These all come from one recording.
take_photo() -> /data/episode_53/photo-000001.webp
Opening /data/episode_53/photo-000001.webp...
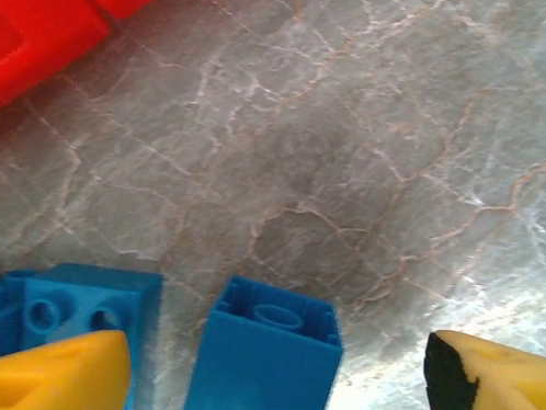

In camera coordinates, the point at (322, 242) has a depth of 0.13 m.
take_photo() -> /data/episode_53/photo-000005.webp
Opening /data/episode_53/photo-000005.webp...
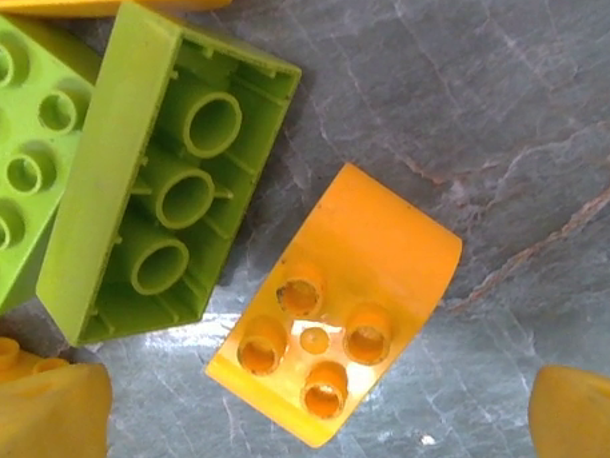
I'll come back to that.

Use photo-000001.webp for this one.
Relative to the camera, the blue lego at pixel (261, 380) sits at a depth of 0.10 m.
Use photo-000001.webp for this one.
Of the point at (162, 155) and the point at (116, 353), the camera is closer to the point at (116, 353).
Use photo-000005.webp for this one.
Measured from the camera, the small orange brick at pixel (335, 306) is 0.11 m away.
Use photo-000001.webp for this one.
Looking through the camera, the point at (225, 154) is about 0.13 m away.
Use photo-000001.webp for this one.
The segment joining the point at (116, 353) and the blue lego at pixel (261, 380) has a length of 0.03 m.
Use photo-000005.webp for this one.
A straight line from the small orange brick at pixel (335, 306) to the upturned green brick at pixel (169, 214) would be 0.04 m long.
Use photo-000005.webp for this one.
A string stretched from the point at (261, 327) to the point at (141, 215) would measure 0.03 m.
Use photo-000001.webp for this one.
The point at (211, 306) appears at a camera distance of 0.13 m.
